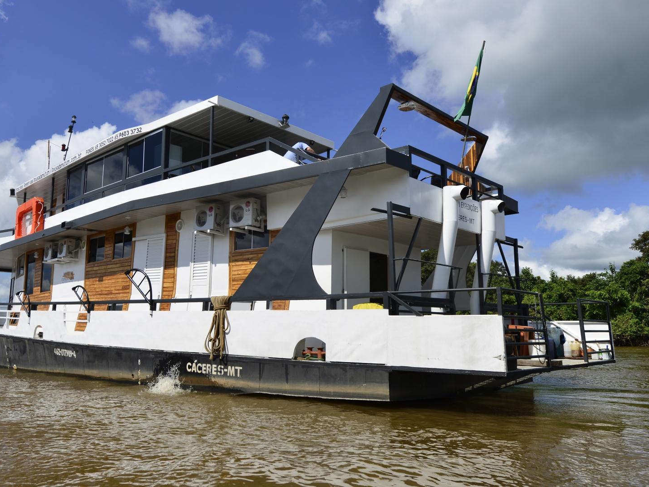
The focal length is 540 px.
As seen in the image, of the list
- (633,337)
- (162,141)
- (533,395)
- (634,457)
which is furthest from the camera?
(633,337)

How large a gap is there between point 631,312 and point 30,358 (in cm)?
2595

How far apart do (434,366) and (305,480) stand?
8.25 ft

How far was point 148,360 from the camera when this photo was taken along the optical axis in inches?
340

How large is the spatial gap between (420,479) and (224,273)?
6.19 meters

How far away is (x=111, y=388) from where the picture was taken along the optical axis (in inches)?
338

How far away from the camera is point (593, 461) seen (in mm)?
4690

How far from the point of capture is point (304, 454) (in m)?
4.61

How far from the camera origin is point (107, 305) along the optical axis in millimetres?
10557

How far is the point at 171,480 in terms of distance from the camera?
12.8 feet

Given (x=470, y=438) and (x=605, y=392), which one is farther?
(x=605, y=392)

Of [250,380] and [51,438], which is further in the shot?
[250,380]

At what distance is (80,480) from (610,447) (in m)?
4.63

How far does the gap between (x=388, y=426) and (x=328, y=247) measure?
337 centimetres

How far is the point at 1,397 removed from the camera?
775cm

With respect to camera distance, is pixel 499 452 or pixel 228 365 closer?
pixel 499 452

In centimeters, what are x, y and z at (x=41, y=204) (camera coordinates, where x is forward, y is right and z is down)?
(1395, -764, -107)

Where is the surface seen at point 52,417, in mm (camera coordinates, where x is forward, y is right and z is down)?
(6187, -3253, 2075)

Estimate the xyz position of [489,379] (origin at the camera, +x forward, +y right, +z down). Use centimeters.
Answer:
(772, 229, 191)

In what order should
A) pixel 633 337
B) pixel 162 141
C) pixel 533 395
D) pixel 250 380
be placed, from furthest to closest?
pixel 633 337 > pixel 162 141 > pixel 533 395 > pixel 250 380

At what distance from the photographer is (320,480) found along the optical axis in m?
3.98

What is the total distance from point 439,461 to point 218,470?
1.81 meters

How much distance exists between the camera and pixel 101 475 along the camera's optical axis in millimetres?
3970
